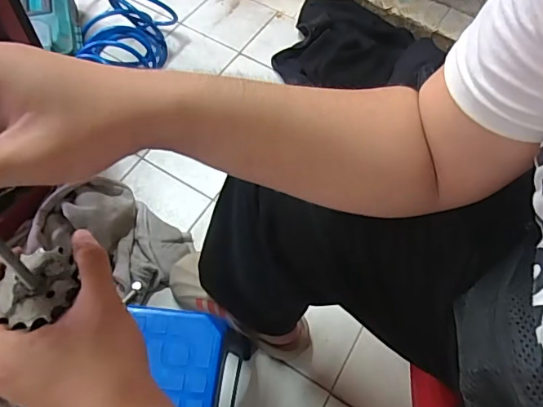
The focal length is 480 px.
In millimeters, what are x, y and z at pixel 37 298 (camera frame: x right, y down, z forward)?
(-153, 59, 329)

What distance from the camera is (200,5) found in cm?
139.0

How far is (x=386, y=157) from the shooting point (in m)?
0.34

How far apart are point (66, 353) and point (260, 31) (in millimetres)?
1186

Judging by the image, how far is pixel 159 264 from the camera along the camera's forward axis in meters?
0.98

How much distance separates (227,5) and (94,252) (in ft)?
4.04

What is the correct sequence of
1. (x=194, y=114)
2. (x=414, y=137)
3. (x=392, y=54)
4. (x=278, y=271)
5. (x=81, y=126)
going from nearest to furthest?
(x=81, y=126)
(x=194, y=114)
(x=414, y=137)
(x=278, y=271)
(x=392, y=54)

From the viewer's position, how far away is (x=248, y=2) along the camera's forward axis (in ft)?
4.59

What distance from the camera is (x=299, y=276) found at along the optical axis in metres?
0.53

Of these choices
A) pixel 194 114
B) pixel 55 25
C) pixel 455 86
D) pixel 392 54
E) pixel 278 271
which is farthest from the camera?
pixel 392 54

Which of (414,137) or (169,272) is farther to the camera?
(169,272)

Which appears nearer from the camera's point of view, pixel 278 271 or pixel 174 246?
pixel 278 271

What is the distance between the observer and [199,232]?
3.456 feet

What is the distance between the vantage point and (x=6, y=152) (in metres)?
0.23

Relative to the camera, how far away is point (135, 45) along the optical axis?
3.898 ft

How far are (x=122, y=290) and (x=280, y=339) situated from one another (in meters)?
0.31

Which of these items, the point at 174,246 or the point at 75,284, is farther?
the point at 174,246

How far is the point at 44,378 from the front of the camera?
311 mm

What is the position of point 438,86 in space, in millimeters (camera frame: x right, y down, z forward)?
(126, -89, 345)

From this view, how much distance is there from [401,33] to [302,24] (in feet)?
0.90

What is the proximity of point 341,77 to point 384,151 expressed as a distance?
899 mm

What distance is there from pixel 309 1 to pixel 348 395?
1082 mm

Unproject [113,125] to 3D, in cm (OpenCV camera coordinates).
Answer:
(-8.3, -4.3, 25.2)
